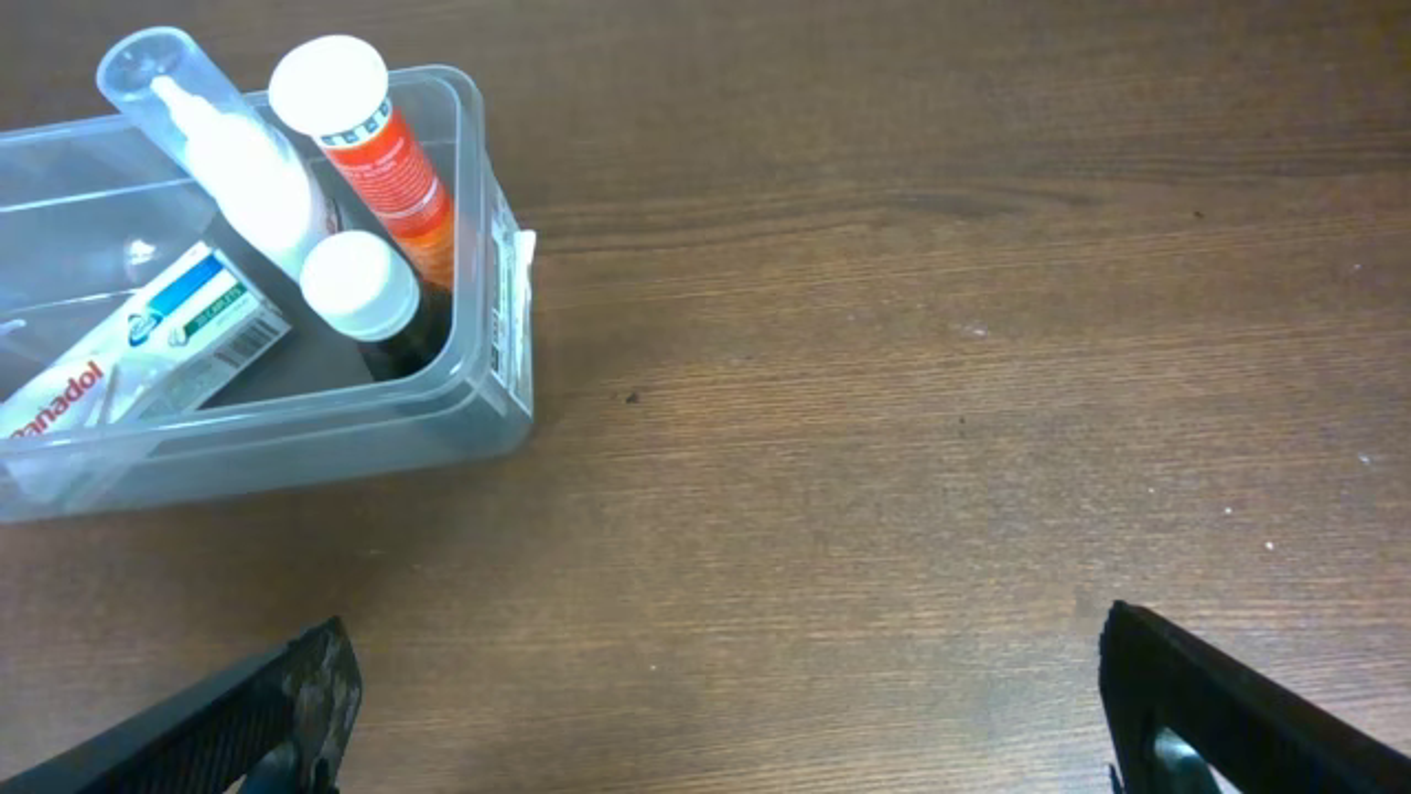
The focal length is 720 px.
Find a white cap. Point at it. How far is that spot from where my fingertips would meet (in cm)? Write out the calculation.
Where the fingertips would meet: pixel (697, 657), depth ≈ 9.5 cm
White cap: pixel (360, 285), depth ≈ 21.9 cm
Forward = object depth − fingertip depth = 21.9 − 9.5 = 12.4 cm
Right of the fingertips ≈ -10.4 cm
Down from the fingertips ≈ -6.8 cm
Total distance = √(forward² + right² + down²) = √(12.4² + (-10.4)² + (-6.8)²) = 17.6 cm
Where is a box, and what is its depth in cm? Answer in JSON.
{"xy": [104, 210], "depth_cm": 31.3}
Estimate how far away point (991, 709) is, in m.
0.26
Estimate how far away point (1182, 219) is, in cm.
32.4
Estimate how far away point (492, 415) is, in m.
0.27
